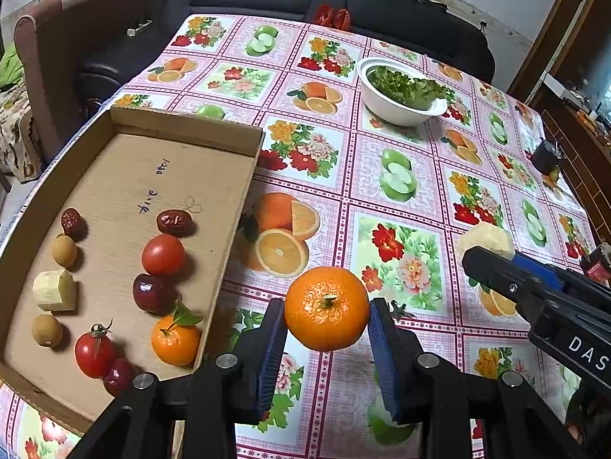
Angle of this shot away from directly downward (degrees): 35 deg
